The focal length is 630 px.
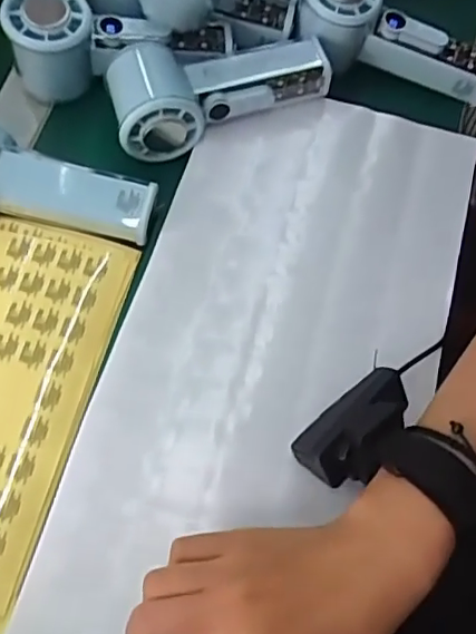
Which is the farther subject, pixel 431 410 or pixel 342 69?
pixel 342 69

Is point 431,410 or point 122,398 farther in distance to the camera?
point 122,398

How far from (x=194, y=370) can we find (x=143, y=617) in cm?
14.3

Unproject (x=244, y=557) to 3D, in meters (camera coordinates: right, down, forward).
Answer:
(0.003, 0.117, 0.301)

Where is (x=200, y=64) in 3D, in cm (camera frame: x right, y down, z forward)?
(-2.5, -17.3, 44.0)

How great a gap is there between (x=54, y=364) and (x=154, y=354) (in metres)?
0.062

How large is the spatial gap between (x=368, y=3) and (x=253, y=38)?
3.40 inches

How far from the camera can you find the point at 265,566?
294 mm

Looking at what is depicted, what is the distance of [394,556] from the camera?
11.51 inches

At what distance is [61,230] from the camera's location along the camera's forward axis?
0.421 metres

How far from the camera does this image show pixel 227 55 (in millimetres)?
453

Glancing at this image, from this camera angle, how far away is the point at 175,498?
35.0 centimetres

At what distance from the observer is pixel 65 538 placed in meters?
0.346

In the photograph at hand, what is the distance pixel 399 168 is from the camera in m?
0.458

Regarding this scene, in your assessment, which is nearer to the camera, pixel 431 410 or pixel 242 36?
pixel 431 410

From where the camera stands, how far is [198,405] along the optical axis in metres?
0.375

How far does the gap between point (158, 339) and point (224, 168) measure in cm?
13.9

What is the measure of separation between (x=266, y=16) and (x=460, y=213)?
0.679 ft

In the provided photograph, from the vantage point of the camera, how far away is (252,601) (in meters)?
0.279

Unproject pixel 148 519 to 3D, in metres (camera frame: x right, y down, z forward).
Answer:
(-0.049, 0.113, 0.348)

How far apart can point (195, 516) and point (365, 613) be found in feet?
0.353

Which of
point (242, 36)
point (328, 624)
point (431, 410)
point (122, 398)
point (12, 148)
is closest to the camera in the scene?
point (328, 624)

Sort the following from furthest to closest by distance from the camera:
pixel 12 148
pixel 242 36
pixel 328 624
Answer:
pixel 242 36 > pixel 12 148 > pixel 328 624
